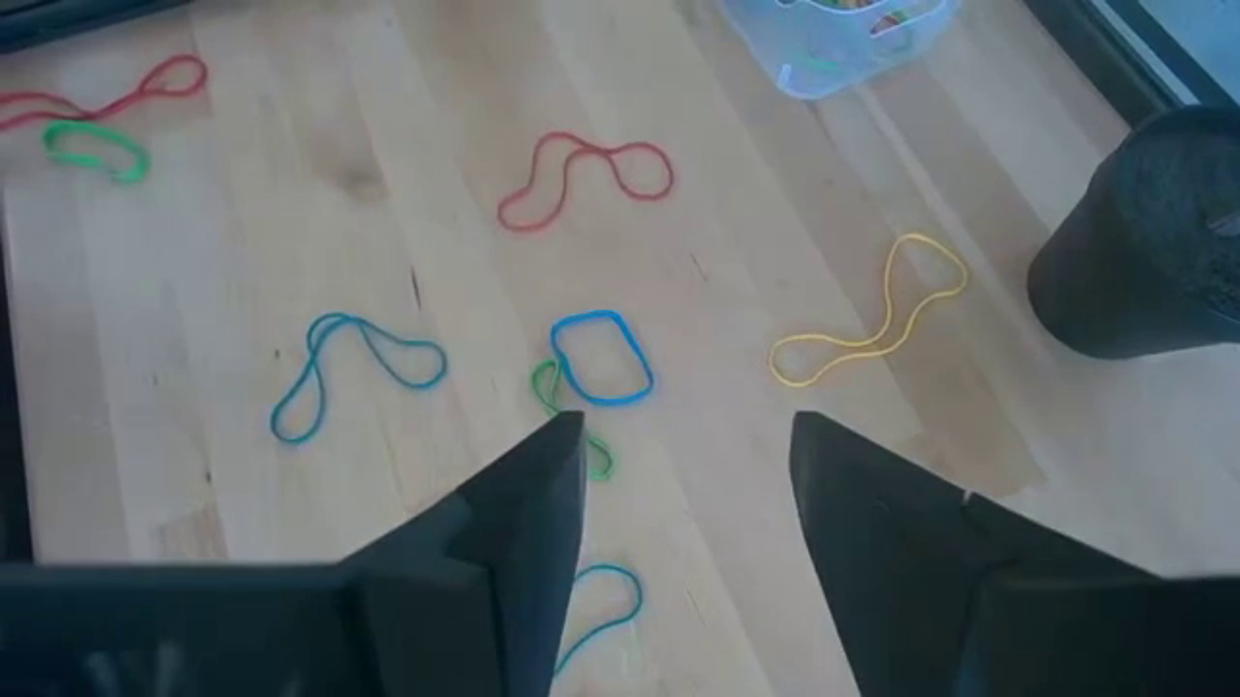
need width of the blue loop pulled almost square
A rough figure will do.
The physical width of the blue loop pulled almost square comes out to 47 millimeters.
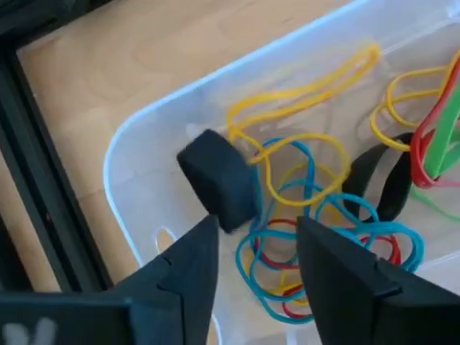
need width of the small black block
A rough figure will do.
The physical width of the small black block comes out to 31 millimeters.
